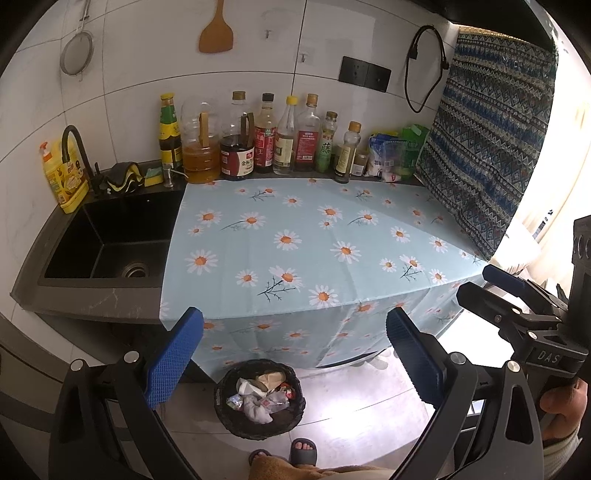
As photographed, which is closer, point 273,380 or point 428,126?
point 273,380

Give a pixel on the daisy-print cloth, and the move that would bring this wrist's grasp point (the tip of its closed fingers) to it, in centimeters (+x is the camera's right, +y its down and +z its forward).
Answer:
[307,240], offset (2.3, -5.0, 37.3)

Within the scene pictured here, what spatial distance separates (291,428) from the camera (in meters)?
0.483

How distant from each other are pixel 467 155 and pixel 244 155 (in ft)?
2.311

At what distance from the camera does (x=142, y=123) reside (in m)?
0.510

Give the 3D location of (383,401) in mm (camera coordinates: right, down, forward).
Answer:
(484, 863, 993)

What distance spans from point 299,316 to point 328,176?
49.3 cm

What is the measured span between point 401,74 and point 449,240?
57.4 centimetres

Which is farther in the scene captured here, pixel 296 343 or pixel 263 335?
pixel 296 343

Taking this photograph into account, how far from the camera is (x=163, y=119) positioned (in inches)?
18.90

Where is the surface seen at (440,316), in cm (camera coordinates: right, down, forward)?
(51.1, 24.9, 66.9)

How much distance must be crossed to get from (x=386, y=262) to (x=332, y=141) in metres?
0.441

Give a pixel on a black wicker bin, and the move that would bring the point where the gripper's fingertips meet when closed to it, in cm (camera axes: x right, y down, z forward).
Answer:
(222, 401), offset (-21.4, 40.8, 39.0)

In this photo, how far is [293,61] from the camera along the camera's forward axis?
0.490m

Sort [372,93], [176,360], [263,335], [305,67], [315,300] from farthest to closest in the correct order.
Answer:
[372,93] > [305,67] > [263,335] > [315,300] > [176,360]

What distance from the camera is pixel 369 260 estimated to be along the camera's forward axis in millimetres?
487

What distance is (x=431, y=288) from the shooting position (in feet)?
1.513

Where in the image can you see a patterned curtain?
(488, 147)

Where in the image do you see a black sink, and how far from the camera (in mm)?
(111, 240), 619 mm

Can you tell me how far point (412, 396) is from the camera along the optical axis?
39.59 inches

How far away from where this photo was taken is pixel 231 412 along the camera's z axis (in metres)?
0.518
